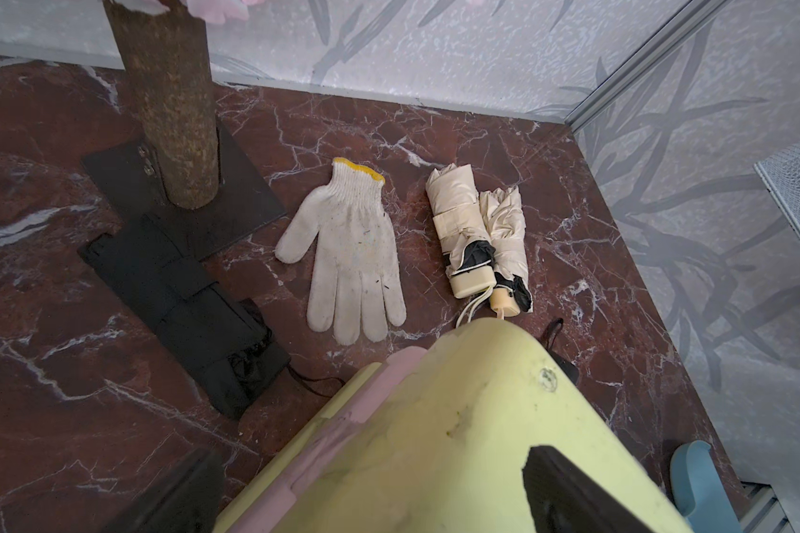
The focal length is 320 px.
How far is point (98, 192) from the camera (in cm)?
30.9
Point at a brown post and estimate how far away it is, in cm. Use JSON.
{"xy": [161, 42], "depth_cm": 18.1}
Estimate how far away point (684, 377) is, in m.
0.557
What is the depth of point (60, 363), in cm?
25.7
